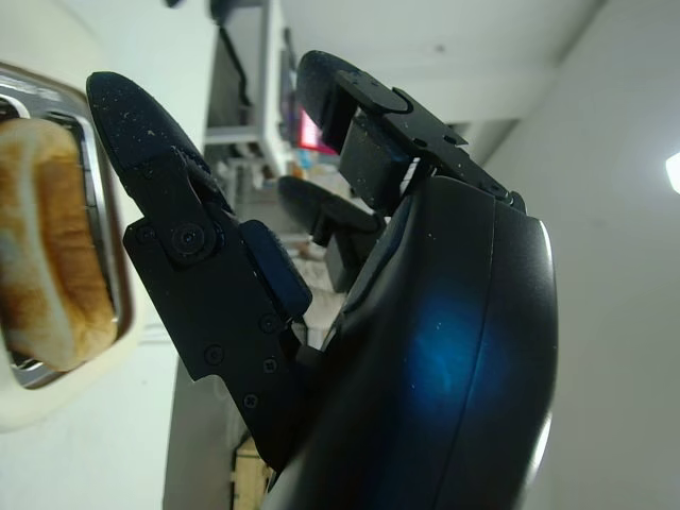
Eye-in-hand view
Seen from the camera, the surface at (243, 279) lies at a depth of 7 cm.
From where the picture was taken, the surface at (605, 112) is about 207 cm away.
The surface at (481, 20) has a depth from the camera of 209 cm.
